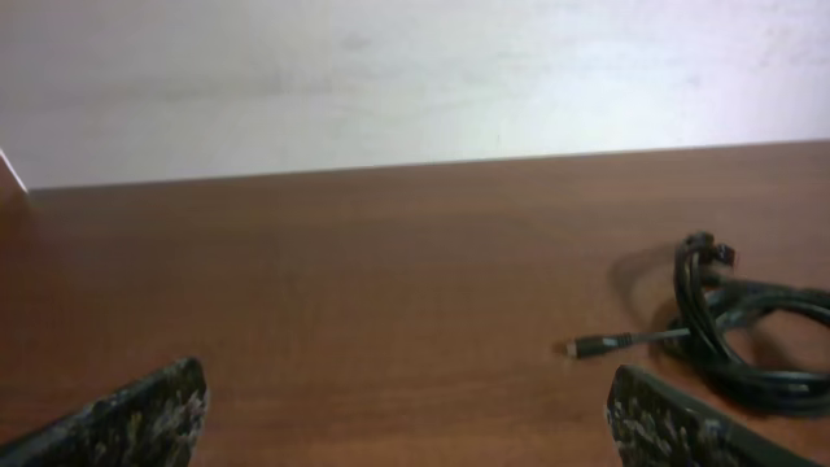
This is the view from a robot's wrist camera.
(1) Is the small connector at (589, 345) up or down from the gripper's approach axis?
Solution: down
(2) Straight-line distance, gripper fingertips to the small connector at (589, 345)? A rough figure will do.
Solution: approx 0.25m
